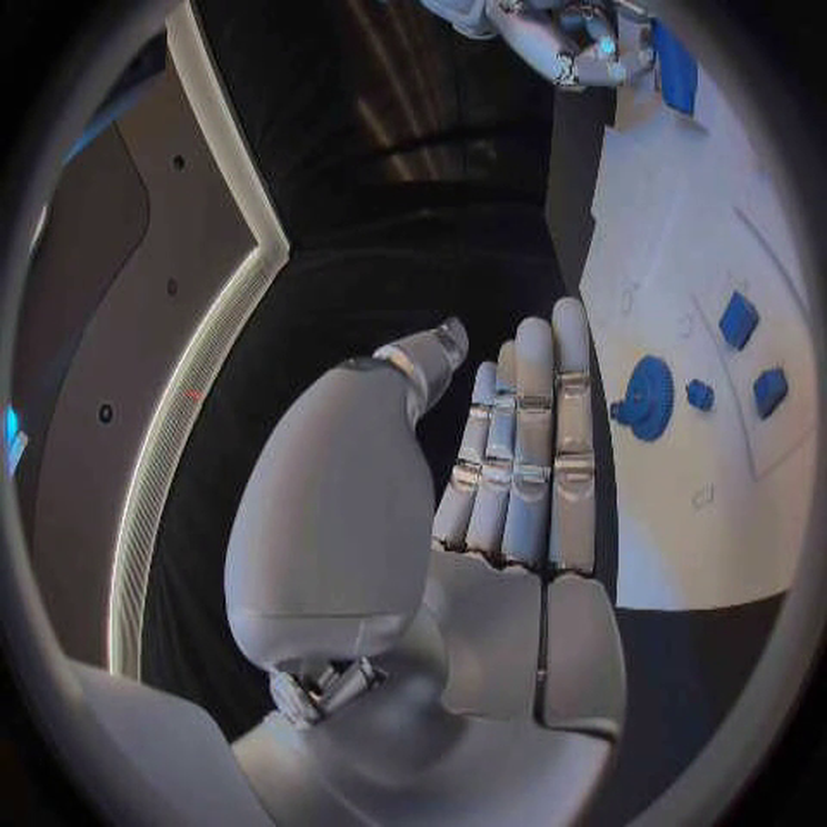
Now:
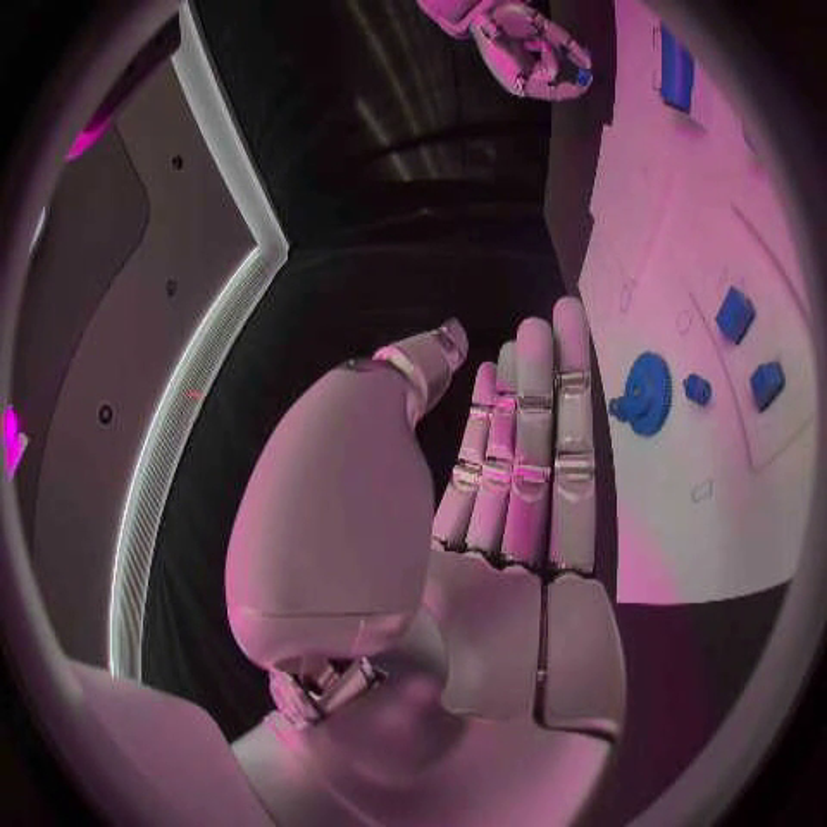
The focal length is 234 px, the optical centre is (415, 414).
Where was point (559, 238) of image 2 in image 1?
[559, 240]
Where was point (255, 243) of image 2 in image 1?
[256, 244]
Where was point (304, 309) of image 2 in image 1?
[304, 309]
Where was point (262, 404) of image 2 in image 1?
[262, 404]
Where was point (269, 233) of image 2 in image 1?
[270, 233]
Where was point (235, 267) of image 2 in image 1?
[235, 268]
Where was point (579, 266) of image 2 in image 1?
[580, 267]
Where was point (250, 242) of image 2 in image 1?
[251, 242]
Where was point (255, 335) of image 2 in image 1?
[256, 335]
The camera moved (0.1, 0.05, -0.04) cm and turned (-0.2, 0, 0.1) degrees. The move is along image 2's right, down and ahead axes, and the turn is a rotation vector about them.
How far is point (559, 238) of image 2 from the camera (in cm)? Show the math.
Same point in image 1: (559, 240)
Lens distortion: too large to triangulate
Depth by eye ≈ 42.8 cm
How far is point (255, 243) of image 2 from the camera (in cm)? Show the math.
Same point in image 1: (256, 244)
Lens distortion: too large to triangulate
Depth by eye ≈ 97.1 cm
